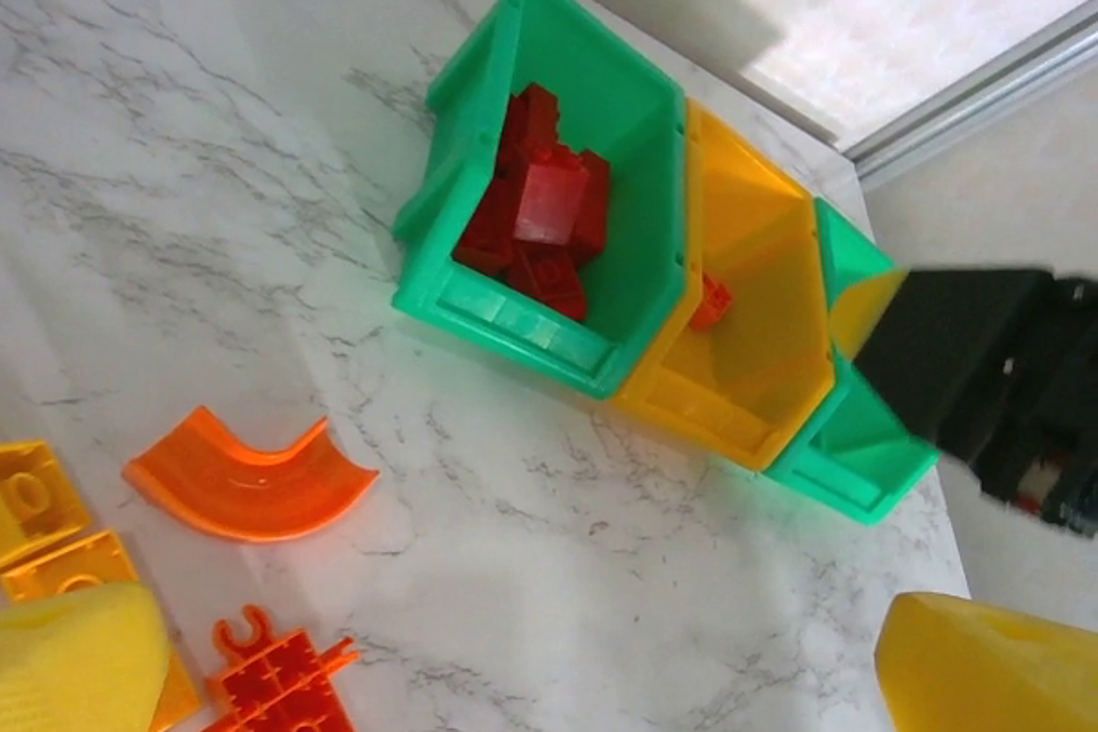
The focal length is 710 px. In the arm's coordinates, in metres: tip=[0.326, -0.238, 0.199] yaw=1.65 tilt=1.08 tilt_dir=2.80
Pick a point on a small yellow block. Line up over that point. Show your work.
Small yellow block: at (4, 498)
Going straight down, the gripper lands at: (175, 673)
Offset right in the picture ≈ -0.060 m
Offset up in the picture ≈ 0.042 m
Picture right, in the arm's axes = (cos(yaw), sin(yaw)) = (cos(1.65), sin(1.65)) = (-0.079, 0.997)
Picture up, in the arm's axes = (-sin(yaw), cos(yaw)) = (-0.997, -0.079)
Move = offset right × picture right + offset up × picture up = -0.060 × (-0.079, 0.997) + 0.042 × (-0.997, -0.079) = (-0.037, -0.063) m
Target = tip + move = (0.326, -0.238) + (-0.037, -0.063) = (0.289, -0.301) m
Length of the move = √((-0.037)² + (-0.063)²) = 0.073 m
Lined up before moving (within 0.02 m)? 0.073 ≥ 0.02, so no
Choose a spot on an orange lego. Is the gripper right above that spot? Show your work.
Orange lego: at (231, 489)
Going straight down, the gripper lands at: (175, 673)
Offset right in the picture ≈ 0.005 m
Offset up in the picture ≈ 0.061 m
Picture right, in the arm's axes = (cos(yaw), sin(yaw)) = (cos(1.65), sin(1.65)) = (-0.079, 0.997)
Picture up, in the arm's axes = (-sin(yaw), cos(yaw)) = (-0.997, -0.079)
Move = offset right × picture right + offset up × picture up = 0.005 × (-0.079, 0.997) + 0.061 × (-0.997, -0.079) = (-0.061, 0.000) m
Target = tip + move = (0.326, -0.238) + (-0.061, 0.000) = (0.265, -0.238) m
Length of the move = √((-0.061)² + 0.000²) = 0.061 m
Lined up (within 0.02 m)? 0.061 ≥ 0.02, so no
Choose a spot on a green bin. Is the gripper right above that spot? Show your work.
Green bin: at (622, 111)
Going straight down, the gripper lands at: (175, 673)
Offset right in the picture ≈ 0.165 m
Offset up in the picture ≈ 0.303 m
Picture right, in the arm's axes = (cos(yaw), sin(yaw)) = (cos(1.65), sin(1.65)) = (-0.079, 0.997)
Picture up, in the arm's axes = (-sin(yaw), cos(yaw)) = (-0.997, -0.079)
Move = offset right × picture right + offset up × picture up = 0.165 × (-0.079, 0.997) + 0.303 × (-0.997, -0.079) = (-0.315, 0.141) m
Target = tip + move = (0.326, -0.238) + (-0.315, 0.141) = (0.011, -0.097) m
Length of the move = √((-0.315)² + 0.141²) = 0.345 m
Lined up (within 0.02 m)? 0.345 ≥ 0.02, so no
